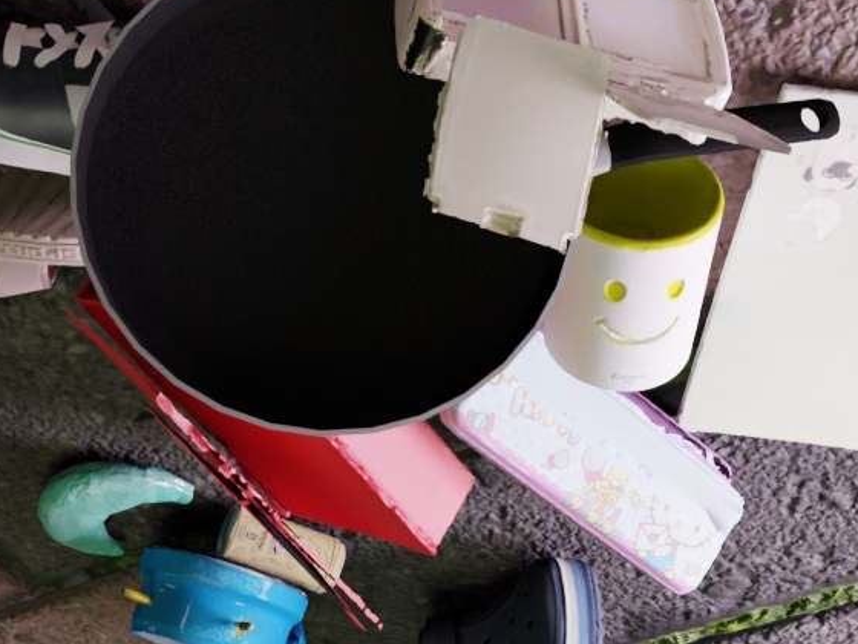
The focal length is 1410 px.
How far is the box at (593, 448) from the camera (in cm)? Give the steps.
Endpoints: (479, 386), (717, 557)
Real span ≈ 17.0 cm
Span in pixels = √((717 − 479)² + (557 − 386)²) = 293 px
Distance from the camera = focal length × real span ÷ span in pixels = 1410 × 17.0 ÷ 293 = 81.8 cm
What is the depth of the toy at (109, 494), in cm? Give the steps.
Endpoints: (46, 483), (191, 502)
Real span ≈ 9.8 cm
Span in pixels = √((191 − 46)² + (502 − 483)²) = 146 px
Distance from the camera = focal length × real span ÷ span in pixels = 1410 × 9.8 ÷ 146 = 94.6 cm
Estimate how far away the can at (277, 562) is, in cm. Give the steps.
Endpoints: (221, 527), (342, 571)
Real span ≈ 8.6 cm
Span in pixels = √((342 − 221)² + (571 − 527)²) = 129 px
Distance from the camera = focal length × real span ÷ span in pixels = 1410 × 8.6 ÷ 129 = 94.0 cm
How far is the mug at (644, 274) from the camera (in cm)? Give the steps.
Endpoints: (671, 159), (616, 392)
Real span ≈ 12.3 cm
Span in pixels = √((671 − 616)² + (392 − 159)²) = 239 px
Distance from the camera = focal length × real span ÷ span in pixels = 1410 × 12.3 ÷ 239 = 72.6 cm
